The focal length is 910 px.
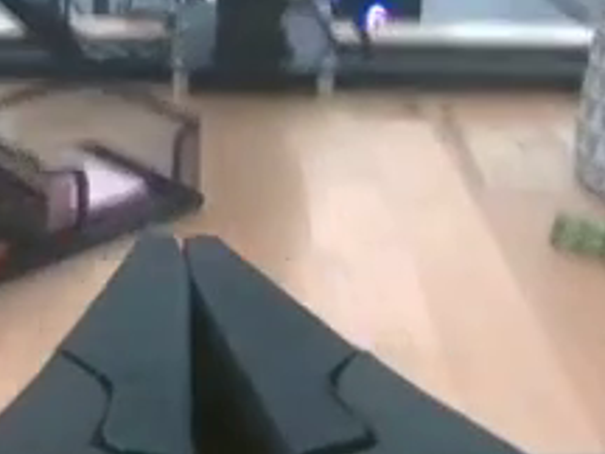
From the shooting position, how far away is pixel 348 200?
1.775 feet

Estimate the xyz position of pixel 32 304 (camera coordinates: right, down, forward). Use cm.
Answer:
(-12.7, 3.7, 41.5)

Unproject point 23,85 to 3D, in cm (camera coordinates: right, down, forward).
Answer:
(-21.9, -11.1, 68.4)

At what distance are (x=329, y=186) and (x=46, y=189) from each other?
0.615ft

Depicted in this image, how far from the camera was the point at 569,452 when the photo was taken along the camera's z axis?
0.37 m

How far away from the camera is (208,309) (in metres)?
0.09

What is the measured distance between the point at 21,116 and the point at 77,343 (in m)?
0.48

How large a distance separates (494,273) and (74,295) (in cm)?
20.8

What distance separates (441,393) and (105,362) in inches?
13.01

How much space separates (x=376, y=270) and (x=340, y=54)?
0.972 feet

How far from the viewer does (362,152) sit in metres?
0.61

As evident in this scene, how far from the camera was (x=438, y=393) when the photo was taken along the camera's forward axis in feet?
1.28

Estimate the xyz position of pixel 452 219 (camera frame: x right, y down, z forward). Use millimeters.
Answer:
(78, -5, 529)

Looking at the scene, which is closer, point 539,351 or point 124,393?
point 124,393

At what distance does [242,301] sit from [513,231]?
1.488 feet

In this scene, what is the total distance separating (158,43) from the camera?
726mm

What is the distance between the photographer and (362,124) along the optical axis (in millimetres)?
653

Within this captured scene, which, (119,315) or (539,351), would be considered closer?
(119,315)

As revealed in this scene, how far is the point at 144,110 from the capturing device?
524mm

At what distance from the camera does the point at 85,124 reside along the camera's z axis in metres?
0.56
